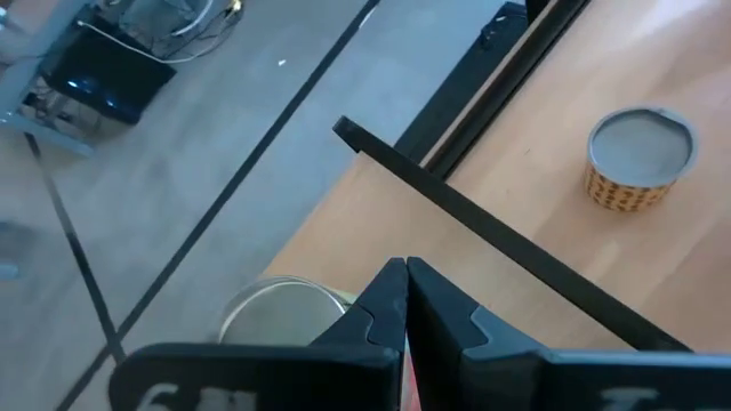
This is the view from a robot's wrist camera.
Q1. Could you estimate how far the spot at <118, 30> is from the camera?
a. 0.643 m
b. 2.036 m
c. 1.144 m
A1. b. 2.036 m

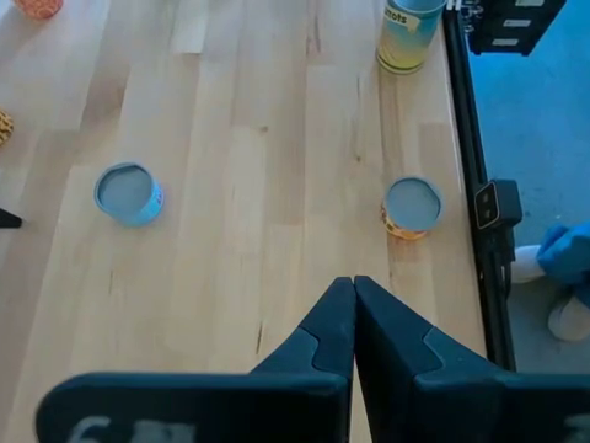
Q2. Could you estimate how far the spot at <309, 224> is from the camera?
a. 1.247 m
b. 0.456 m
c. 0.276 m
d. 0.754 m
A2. b. 0.456 m

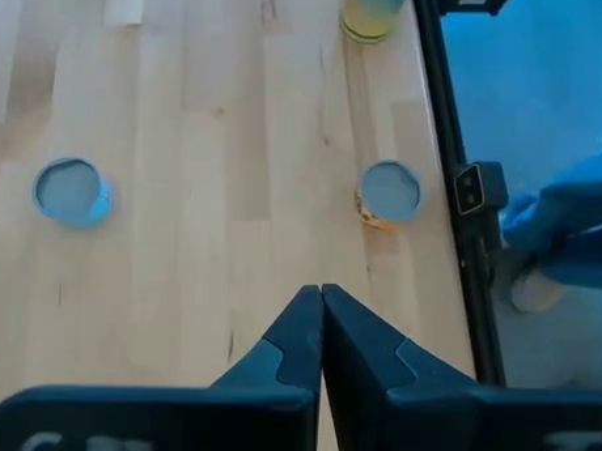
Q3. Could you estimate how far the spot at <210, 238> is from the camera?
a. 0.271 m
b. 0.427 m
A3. b. 0.427 m

